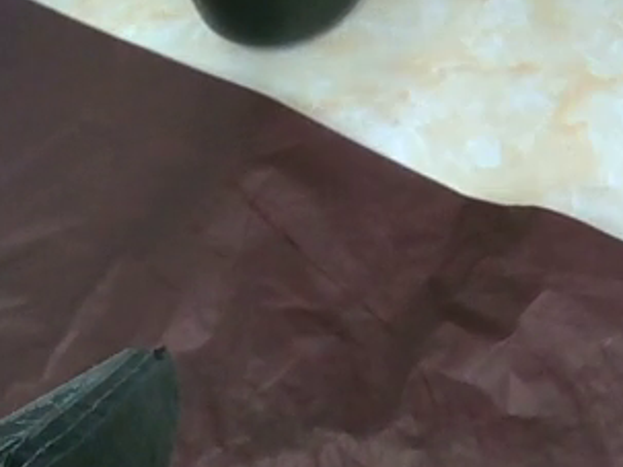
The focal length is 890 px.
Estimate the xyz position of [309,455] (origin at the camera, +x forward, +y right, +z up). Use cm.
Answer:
(36.5, 0.0, -9.1)

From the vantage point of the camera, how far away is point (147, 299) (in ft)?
1.410

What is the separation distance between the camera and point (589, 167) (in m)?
0.394

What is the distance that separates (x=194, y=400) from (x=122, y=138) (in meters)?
0.158

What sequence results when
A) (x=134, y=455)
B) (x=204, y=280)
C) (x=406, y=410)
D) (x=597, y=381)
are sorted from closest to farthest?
(x=134, y=455) < (x=597, y=381) < (x=406, y=410) < (x=204, y=280)

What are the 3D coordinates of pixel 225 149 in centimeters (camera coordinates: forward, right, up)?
(45.7, -4.2, 4.2)

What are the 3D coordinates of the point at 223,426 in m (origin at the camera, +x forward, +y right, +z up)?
(0.387, -0.037, -0.083)

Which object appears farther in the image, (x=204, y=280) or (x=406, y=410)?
(x=204, y=280)

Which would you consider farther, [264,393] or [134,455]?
[264,393]

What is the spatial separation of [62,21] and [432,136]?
0.247 meters

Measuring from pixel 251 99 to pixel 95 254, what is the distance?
10.9 centimetres

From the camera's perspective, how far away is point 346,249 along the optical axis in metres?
0.410

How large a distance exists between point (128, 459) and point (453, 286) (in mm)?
265

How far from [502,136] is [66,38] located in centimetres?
26.9

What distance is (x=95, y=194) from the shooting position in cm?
47.2

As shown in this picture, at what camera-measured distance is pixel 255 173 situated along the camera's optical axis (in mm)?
444

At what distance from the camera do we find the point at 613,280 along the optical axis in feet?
1.115

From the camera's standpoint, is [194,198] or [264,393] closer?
[264,393]

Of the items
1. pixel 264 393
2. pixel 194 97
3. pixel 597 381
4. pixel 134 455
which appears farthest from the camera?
pixel 194 97

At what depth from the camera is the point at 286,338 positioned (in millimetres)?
397

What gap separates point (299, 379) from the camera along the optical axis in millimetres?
385

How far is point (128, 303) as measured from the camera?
432 mm

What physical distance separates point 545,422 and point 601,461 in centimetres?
2.5
